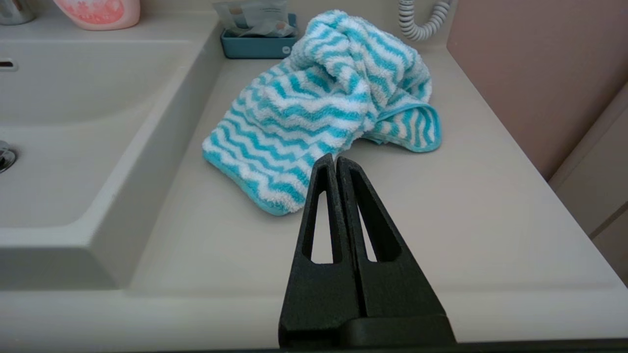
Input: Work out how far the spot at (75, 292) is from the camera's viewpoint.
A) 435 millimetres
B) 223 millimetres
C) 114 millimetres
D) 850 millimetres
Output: B
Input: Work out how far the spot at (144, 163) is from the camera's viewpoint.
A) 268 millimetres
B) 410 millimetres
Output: A
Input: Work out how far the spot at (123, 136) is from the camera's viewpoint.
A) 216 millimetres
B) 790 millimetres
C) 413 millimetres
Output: C
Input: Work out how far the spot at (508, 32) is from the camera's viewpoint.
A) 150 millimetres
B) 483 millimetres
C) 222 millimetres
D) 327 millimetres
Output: B
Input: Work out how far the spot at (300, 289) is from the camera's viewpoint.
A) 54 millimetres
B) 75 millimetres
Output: B
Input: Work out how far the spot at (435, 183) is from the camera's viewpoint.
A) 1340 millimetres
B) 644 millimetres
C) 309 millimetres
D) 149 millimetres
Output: C
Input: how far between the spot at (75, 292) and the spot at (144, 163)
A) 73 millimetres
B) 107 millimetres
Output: B
